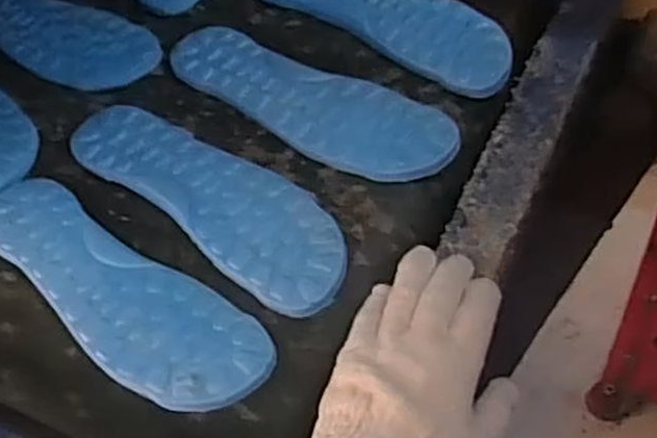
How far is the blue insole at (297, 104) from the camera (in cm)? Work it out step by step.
Edge pixels: (169, 56), (451, 162)
Physical size ≈ 22.7 cm
Size in pixels = √((451 - 169)² + (162 - 56)²) = 301 px
Focal length ≈ 740 px
Depth = focal length · physical size / size in pixels = 740 · 22.7 / 301 = 55.8 cm
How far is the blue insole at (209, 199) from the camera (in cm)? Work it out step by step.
Edge pixels: (91, 115), (335, 298)
Physical size ≈ 21.4 cm
Size in pixels = √((335 - 91)² + (298 - 115)²) = 305 px
Depth = focal length · physical size / size in pixels = 740 · 21.4 / 305 = 51.9 cm
